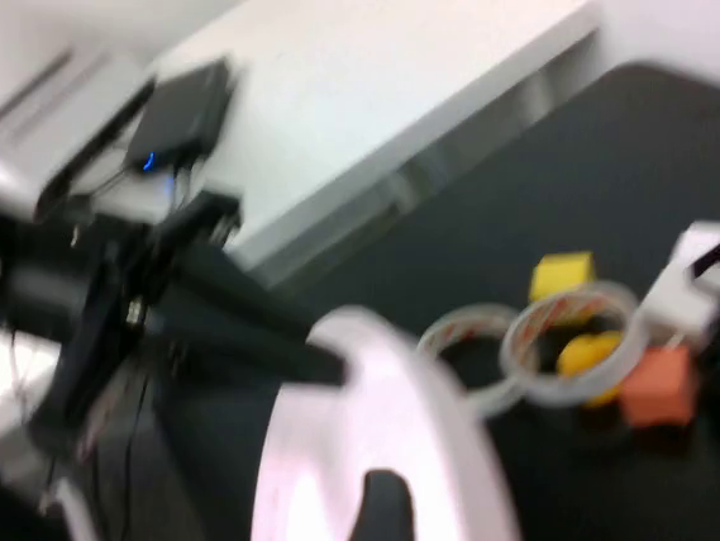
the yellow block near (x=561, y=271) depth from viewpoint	56.8 centimeters.
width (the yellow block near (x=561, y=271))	4.4 centimeters.
